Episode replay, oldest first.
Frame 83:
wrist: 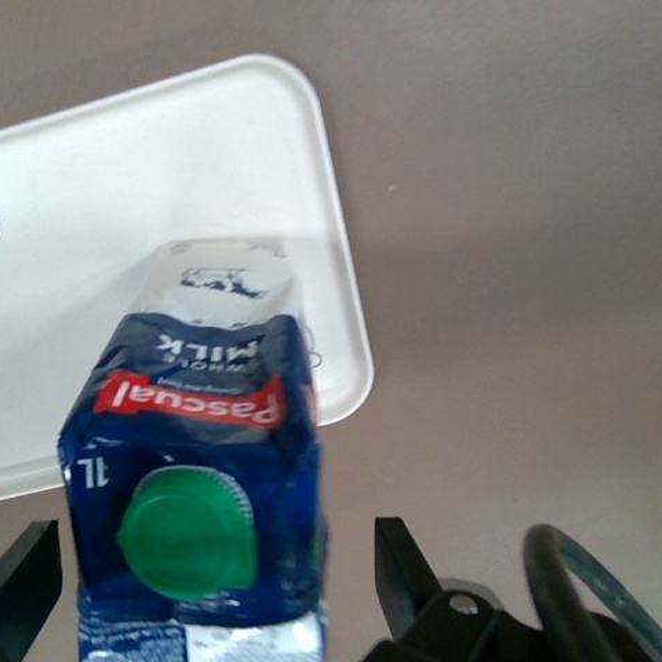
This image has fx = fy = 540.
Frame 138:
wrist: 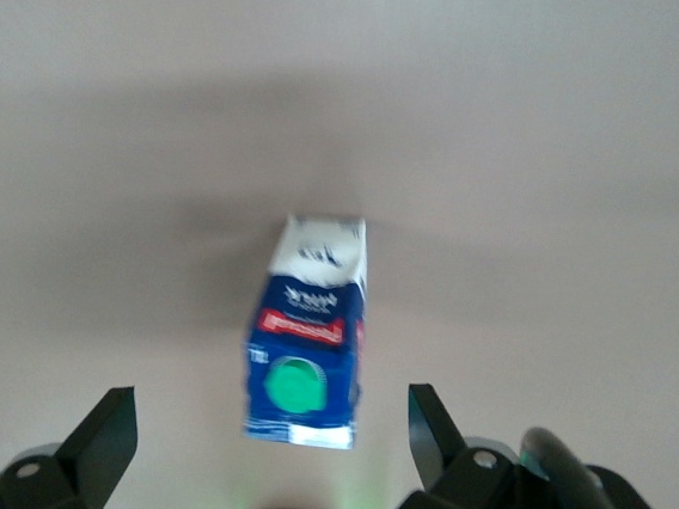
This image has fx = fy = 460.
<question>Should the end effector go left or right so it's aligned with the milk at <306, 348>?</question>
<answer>Right.</answer>
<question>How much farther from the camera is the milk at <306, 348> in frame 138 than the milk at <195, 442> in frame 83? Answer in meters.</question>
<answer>0.148 m.</answer>
